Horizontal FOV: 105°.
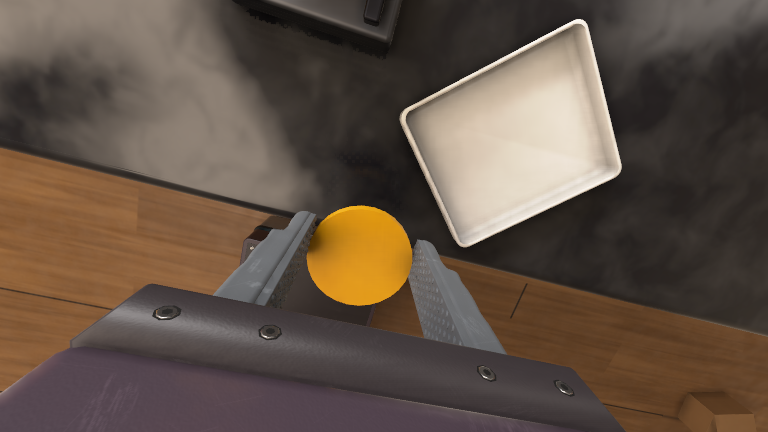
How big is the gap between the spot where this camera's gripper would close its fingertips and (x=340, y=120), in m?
0.101

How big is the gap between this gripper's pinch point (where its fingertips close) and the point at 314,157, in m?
0.090

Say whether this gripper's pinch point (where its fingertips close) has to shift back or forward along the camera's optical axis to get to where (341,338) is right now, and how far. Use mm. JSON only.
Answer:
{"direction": "back", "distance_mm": 117}

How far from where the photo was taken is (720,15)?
0.714ft

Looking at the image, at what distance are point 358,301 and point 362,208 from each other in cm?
6.1

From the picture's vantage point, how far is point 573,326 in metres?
1.204

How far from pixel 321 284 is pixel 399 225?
6.1cm

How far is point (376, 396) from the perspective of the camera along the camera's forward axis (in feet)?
0.180

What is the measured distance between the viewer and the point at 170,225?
0.995 m

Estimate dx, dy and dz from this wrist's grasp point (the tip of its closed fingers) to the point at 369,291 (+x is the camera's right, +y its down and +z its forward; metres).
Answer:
(0.004, 0.030, 0.001)

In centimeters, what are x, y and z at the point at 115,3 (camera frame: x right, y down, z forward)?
(-17.9, -14.2, 19.6)

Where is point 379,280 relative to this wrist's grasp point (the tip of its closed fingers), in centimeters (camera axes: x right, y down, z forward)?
(1.0, 2.3, -0.1)

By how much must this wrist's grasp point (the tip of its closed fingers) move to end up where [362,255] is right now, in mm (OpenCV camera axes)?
(0, 6, -6)

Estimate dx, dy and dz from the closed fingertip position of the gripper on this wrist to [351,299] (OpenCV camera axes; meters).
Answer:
(-0.008, 0.035, 0.002)

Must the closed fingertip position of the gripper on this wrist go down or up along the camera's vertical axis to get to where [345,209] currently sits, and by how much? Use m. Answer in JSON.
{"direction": "up", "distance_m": 0.021}

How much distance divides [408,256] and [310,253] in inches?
2.32

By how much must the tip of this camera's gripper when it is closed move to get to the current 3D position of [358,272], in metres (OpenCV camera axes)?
(-0.003, 0.017, -0.003)

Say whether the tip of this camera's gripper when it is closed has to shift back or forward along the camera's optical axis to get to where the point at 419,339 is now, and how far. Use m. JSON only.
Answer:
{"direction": "back", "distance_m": 0.110}

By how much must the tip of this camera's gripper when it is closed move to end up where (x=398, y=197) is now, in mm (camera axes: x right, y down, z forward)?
(25, -33, 61)

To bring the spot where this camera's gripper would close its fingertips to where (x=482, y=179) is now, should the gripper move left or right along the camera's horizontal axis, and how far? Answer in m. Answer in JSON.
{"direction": "right", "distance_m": 0.094}
